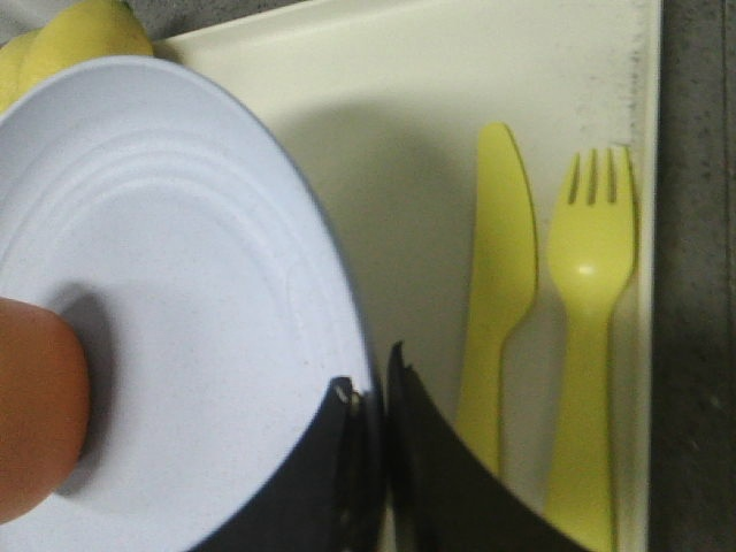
Of the two, point [491, 39] and point [367, 400], the farther is point [491, 39].
Point [482, 190] has a depth from the camera of 8.2 inches.
The photo places point [110, 358] at a depth of 6.8 inches.
Relative to the camera, point [543, 231] is deeper than point [331, 475] by 4.6 inches.
Point [291, 209] is at a depth of 5.3 inches.
